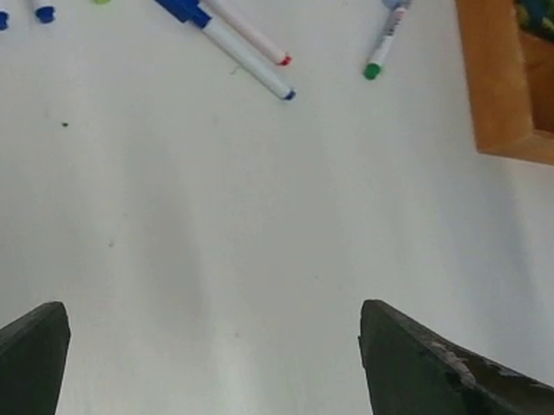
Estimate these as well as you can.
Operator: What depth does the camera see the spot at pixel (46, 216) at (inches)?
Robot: 9.9
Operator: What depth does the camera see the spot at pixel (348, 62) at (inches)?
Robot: 16.0
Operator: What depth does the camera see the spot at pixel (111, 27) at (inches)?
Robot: 11.5
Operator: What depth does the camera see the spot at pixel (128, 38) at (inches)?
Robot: 11.7
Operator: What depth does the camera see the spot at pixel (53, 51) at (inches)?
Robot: 10.6
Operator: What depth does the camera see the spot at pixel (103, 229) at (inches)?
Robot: 10.5
